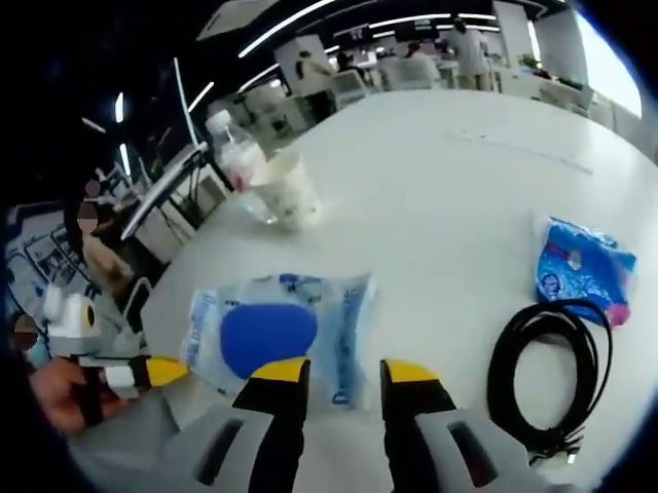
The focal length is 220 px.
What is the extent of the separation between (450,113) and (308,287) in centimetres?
52.7

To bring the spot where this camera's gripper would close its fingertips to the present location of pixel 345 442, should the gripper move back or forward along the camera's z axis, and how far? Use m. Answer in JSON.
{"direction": "back", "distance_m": 0.022}

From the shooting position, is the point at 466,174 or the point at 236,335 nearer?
the point at 236,335

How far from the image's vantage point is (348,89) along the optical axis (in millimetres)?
2113

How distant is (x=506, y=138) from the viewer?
10.49 inches

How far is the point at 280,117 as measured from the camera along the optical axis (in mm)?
3276

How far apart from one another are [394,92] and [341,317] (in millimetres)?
986

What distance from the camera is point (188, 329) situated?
8.90 inches

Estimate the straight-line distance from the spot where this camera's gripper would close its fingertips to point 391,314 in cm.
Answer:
4.4

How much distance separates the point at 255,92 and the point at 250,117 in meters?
0.524

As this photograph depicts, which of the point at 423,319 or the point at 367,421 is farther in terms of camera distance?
the point at 423,319

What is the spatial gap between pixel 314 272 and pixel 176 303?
0.252 metres

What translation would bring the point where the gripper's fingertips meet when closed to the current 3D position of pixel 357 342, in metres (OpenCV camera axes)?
(0.001, 0.003, 0.010)

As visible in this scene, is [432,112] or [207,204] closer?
[432,112]

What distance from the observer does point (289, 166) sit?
0.245m

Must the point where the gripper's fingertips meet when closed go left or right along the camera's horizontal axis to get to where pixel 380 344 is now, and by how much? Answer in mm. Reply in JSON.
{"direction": "right", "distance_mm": 19}

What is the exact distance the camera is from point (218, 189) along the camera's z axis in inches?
65.84

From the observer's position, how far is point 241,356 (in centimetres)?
16.6

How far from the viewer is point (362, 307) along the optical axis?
0.151 m

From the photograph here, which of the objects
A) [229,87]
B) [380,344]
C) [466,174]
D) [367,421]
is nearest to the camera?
[367,421]

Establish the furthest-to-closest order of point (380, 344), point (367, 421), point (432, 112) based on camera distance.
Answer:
1. point (432, 112)
2. point (380, 344)
3. point (367, 421)

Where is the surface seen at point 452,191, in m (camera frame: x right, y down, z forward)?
(0.133, -0.075, 0.223)

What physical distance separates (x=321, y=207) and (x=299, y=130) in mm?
3613

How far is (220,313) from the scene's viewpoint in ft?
0.713

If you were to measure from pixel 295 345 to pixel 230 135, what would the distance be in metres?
0.248

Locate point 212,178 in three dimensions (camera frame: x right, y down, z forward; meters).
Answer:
(-1.097, -0.672, 1.565)

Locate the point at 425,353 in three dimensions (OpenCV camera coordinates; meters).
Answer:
(0.059, 0.067, 0.131)
